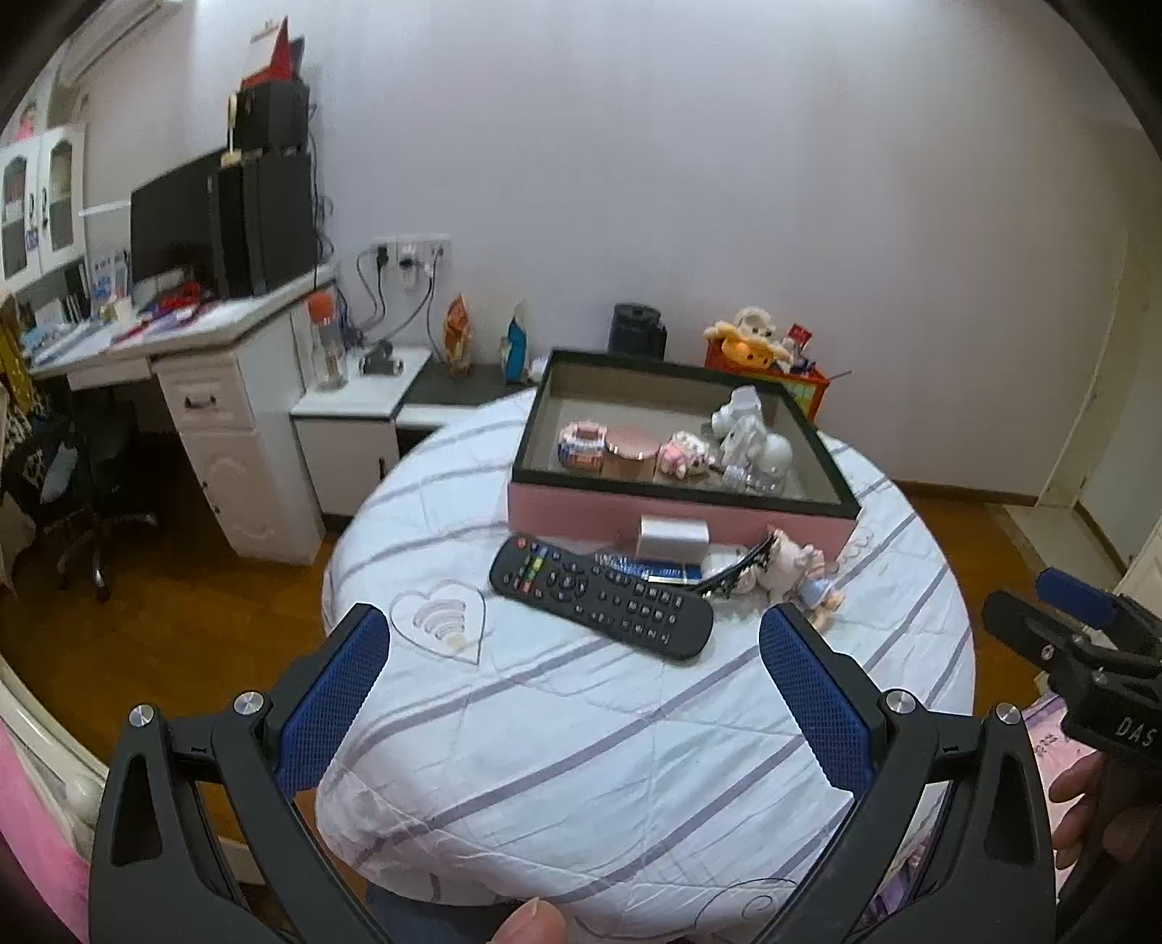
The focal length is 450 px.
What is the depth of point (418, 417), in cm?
105.2
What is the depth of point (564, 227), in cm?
109.8
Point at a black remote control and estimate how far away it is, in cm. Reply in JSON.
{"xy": [667, 621], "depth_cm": 26.9}
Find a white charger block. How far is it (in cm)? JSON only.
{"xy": [663, 539], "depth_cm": 30.8}
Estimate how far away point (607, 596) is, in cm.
28.3
